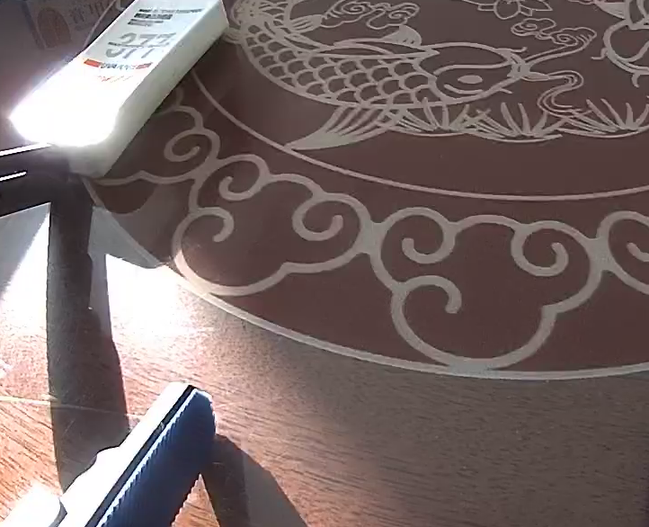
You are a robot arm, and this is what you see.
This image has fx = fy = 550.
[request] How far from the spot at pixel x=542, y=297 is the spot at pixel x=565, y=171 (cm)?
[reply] 4.2 centimeters
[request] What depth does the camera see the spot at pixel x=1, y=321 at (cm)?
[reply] 15.0 centimeters
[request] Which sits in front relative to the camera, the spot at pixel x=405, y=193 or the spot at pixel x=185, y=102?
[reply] the spot at pixel x=405, y=193
